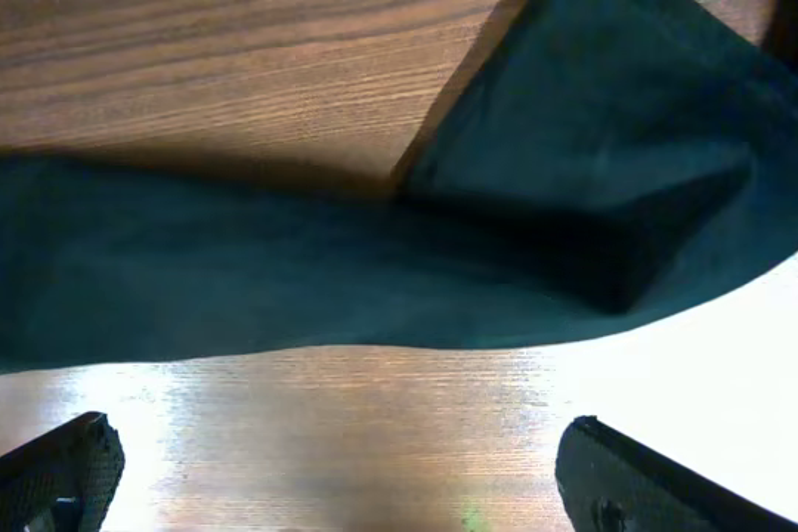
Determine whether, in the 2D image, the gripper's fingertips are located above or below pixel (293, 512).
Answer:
above
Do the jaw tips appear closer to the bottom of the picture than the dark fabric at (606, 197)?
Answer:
yes
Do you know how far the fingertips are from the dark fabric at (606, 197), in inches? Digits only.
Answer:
6.1
